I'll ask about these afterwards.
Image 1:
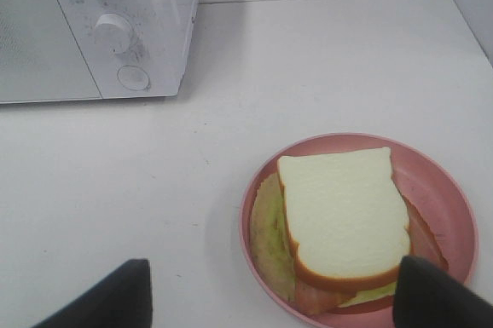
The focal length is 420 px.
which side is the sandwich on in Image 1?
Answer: right
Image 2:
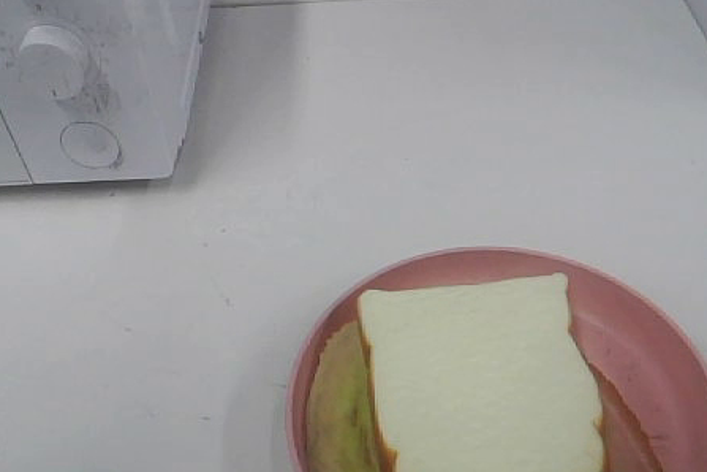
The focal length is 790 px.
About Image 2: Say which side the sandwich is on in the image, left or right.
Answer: right
